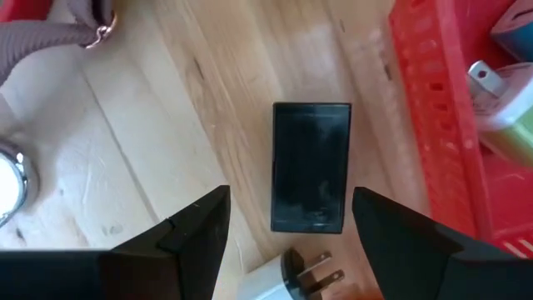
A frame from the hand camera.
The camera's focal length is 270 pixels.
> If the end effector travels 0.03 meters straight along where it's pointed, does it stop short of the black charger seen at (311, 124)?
no
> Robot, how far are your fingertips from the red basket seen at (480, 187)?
The fingertips are 62 millimeters from the red basket seen at (480, 187).
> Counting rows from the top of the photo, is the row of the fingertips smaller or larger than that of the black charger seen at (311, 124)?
The row number is larger for the fingertips.
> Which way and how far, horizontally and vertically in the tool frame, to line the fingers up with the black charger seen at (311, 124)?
To line the gripper up with the black charger seen at (311, 124) in its own frame, it should move 9 millimeters right and 25 millimeters up.
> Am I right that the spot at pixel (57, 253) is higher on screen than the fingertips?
No.
